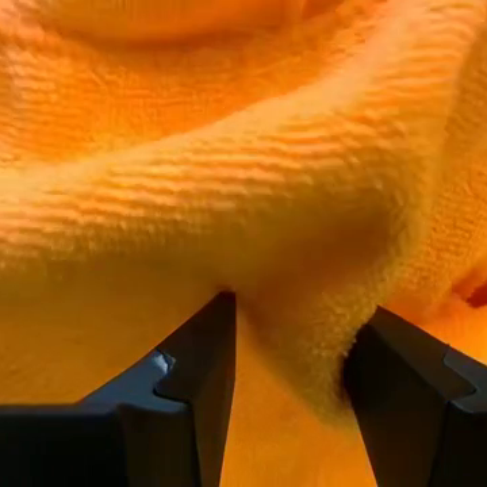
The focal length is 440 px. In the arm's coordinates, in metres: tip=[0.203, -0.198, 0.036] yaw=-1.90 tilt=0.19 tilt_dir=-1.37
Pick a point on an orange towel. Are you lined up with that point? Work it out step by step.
Orange towel: pixel (291, 318)
Spot straight below the gripper: (297, 317)
Offset right in the image ≈ -0.005 m
Offset up in the image ≈ 0.007 m
Image right, in the arm's axes = (cos(yaw), sin(yaw)) = (cos(-1.90), sin(-1.90)) = (-0.323, -0.946)
Image up, in the arm's axes = (-sin(yaw), cos(yaw)) = (0.946, -0.323)
Move = offset right × image right + offset up × image up = -0.005 × (-0.323, -0.946) + 0.007 × (0.946, -0.323) = (0.008, 0.002) m
Goal = tip + move = (0.203, -0.198) + (0.008, 0.002) = (0.211, -0.196) m
Length of the move = √(0.008² + 0.002²) = 0.008 m
Lined up (within 0.02 m)? 0.008 < 0.02, so yes
